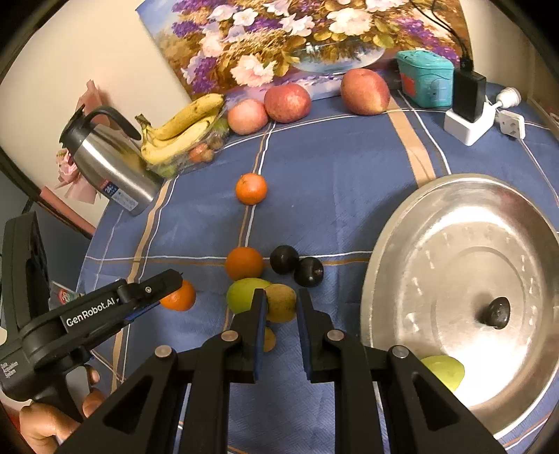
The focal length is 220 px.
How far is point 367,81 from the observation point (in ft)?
0.701

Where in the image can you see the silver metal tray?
[465,279]

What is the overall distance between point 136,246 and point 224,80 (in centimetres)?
36.1

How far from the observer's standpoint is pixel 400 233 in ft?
0.491

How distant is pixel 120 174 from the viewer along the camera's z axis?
324 mm

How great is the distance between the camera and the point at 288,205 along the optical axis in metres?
0.237

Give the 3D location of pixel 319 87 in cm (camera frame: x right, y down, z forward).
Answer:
(7.4, -27.6, 30.9)

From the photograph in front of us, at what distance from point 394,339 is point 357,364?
0.326 feet

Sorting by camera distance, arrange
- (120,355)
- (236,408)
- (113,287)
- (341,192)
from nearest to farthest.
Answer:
(113,287)
(236,408)
(341,192)
(120,355)

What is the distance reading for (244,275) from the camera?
192 mm

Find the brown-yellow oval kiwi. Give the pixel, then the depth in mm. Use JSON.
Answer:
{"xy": [280, 302], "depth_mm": 119}

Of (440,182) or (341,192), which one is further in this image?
(341,192)

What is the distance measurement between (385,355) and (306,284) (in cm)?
10.9

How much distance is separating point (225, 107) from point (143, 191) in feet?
0.782

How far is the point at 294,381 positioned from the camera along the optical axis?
0.493 feet

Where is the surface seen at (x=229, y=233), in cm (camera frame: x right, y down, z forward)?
(-5.9, -0.8, 25.4)

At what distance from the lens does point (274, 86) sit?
0.965ft

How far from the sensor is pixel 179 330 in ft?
0.714

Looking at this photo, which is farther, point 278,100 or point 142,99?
point 142,99
